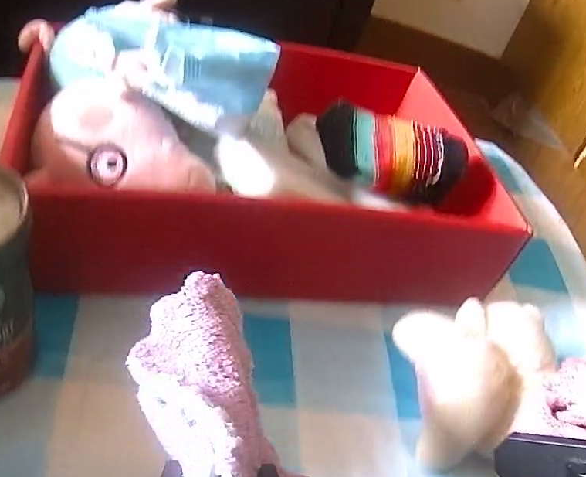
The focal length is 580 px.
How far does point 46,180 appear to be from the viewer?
0.893 ft

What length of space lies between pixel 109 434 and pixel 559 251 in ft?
1.211

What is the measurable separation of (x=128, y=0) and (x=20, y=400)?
714 millimetres

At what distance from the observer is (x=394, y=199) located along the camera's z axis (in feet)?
1.104

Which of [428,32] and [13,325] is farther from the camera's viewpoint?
[428,32]

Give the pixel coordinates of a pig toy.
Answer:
(117, 140)

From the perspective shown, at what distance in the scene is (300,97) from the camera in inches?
16.95

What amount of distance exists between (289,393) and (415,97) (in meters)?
0.267

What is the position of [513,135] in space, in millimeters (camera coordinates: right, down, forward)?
(492, -243, 1219)

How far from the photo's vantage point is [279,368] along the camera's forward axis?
28.3 cm

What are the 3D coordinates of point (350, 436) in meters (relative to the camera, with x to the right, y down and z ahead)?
(0.029, 0.094, 0.266)

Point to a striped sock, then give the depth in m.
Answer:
[395,152], 0.326 m

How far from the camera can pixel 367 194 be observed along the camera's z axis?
33.3 centimetres

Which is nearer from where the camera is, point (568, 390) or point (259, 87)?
point (568, 390)

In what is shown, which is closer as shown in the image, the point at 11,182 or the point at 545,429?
the point at 545,429

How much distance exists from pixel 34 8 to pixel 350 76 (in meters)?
0.596

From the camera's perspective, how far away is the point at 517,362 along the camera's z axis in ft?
0.807

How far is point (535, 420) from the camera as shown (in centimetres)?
16.4

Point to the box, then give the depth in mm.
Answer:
(272,255), 288 mm

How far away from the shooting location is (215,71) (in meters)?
0.273

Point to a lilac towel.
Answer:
(194, 364)
